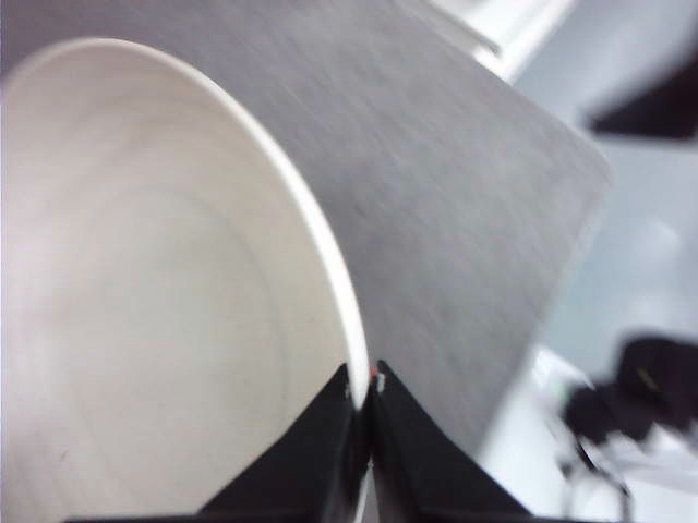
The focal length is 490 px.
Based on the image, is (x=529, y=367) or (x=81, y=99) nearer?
(x=81, y=99)

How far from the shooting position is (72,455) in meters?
0.19

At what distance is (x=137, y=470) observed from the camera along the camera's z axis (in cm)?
17.7

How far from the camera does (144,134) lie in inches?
6.59

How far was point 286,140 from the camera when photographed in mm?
575

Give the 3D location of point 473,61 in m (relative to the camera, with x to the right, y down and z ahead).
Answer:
(0.171, -0.308, 0.768)

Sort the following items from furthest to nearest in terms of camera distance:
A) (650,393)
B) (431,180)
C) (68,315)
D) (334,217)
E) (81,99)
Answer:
(431,180) → (334,217) → (650,393) → (68,315) → (81,99)

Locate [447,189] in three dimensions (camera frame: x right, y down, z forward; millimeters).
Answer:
(106, -90, 620)

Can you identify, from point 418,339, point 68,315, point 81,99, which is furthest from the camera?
point 418,339

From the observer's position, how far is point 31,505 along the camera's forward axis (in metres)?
0.19

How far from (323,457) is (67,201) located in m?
0.16

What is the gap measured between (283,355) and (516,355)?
1.419ft

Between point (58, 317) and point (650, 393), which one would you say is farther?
point (650, 393)

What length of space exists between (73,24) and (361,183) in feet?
1.21

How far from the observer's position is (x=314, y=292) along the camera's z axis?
14.0 cm

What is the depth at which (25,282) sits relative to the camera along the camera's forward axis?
0.20 meters

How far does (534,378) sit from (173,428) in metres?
0.44

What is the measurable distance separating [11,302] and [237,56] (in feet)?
1.63

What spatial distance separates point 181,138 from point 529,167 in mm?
611

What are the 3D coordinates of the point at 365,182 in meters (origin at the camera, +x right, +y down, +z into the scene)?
(0.003, -0.092, 0.583)

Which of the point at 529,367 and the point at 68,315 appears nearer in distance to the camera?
the point at 68,315

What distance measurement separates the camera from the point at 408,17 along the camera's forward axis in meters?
0.77

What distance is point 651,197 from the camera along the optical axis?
5.629 ft
